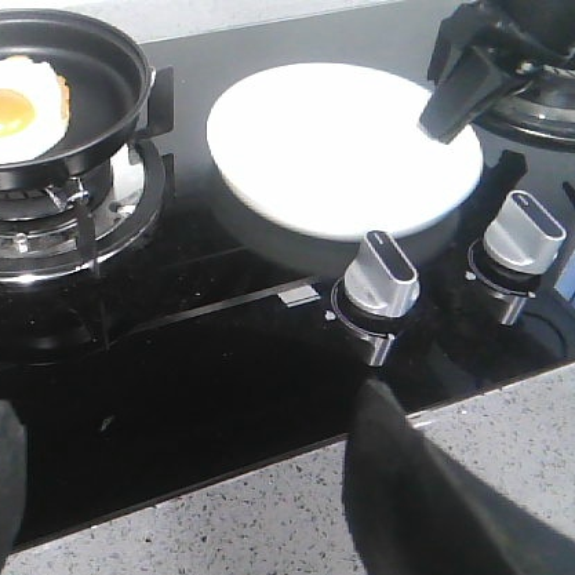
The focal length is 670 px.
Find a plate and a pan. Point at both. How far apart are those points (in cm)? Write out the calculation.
Plate: at (320, 145), depth ≈ 48.7 cm
Pan: at (104, 65), depth ≈ 42.8 cm
Offset across the image ≈ 15.2 cm
Depth offset = 48.7 - 42.8 = 5.9 cm
Straight-line distance = sqrt(offset across the image^2 + depth offset^2) = sqrt(15.2^2 + 5.9^2) = 16.3 cm
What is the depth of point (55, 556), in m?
0.291
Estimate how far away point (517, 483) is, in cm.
31.6
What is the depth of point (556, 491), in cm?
31.4
